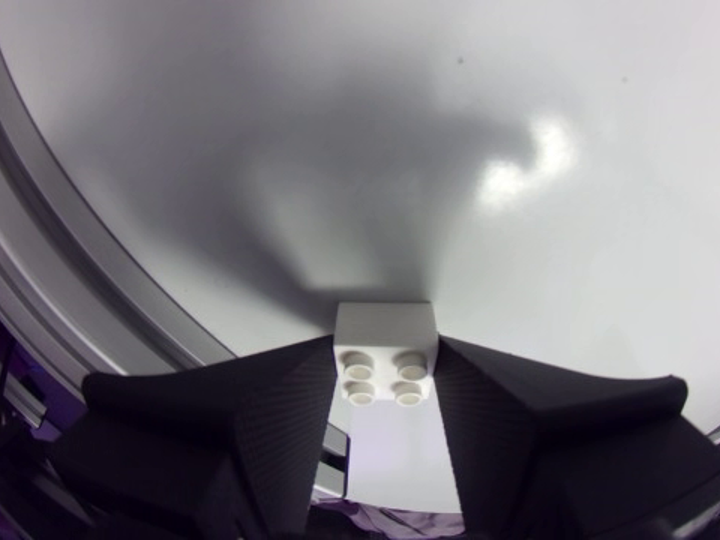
(1) How far into the scene is the white duplo brick seen at 384,353, counting from the camera?
Solution: roughly 9.5 cm
(2) What's the z-distance of the pale glare seen at 548,152 from the camera?
Solution: roughly 7.7 cm
(3) How far into the scene is the white table seen at 372,150, counting from the camera?
Solution: roughly 8.1 cm
(4) What's the camera depth reading for the spot at 236,279?
Solution: roughly 11.0 cm
(5) When you look at this picture and think about how far things are from the camera, which would you say is nearer, the spot at 588,89 or the spot at 353,456?
Solution: the spot at 588,89
(6) I'd like the distance from the camera to the spot at 219,353.
Solution: roughly 13.1 cm
